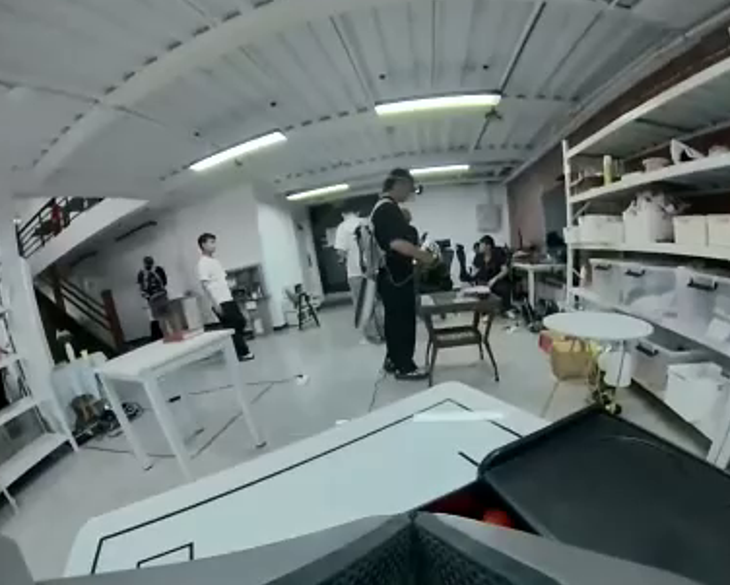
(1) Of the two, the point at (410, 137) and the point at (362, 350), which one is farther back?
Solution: point at (410, 137)
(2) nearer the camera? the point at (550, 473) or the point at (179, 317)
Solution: point at (550, 473)
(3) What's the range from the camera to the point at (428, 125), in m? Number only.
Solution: 4.15
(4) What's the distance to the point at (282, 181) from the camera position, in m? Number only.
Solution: 5.85
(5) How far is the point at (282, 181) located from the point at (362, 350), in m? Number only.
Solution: 4.07
